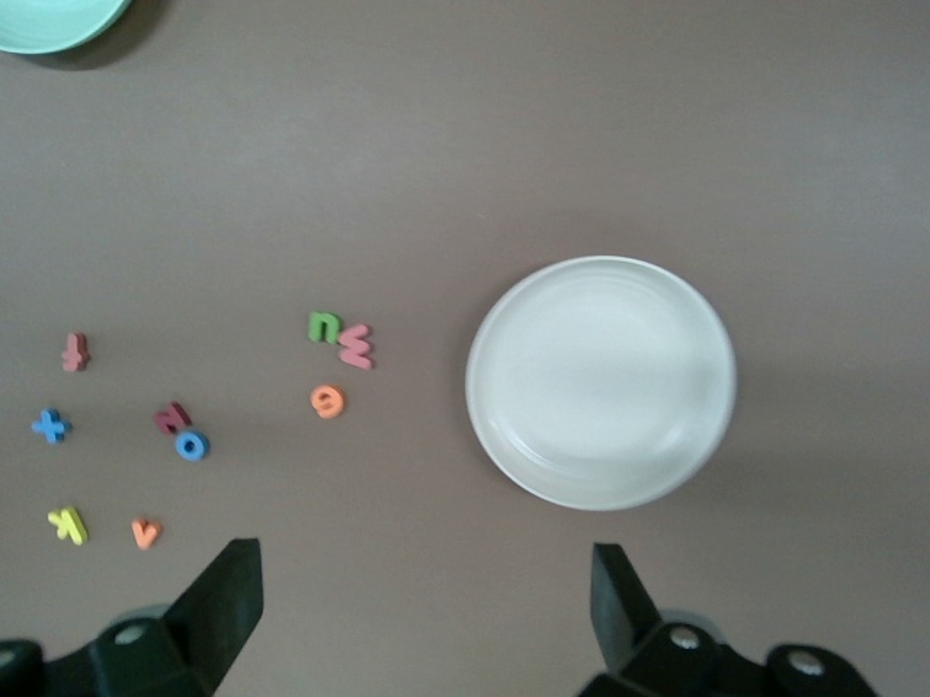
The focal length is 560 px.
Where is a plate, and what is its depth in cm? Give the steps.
Pixel: (602, 373)
Edge pixels: (467, 383), (736, 383)
Apparent size = 736 - 467 = 269 px
Actual size: about 20.2 cm
Depth = focal length * actual size / apparent size = 560 * 20.2 / 269 = 42.1 cm
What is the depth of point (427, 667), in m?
0.519
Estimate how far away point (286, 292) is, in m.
0.458
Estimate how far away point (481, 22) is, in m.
0.405
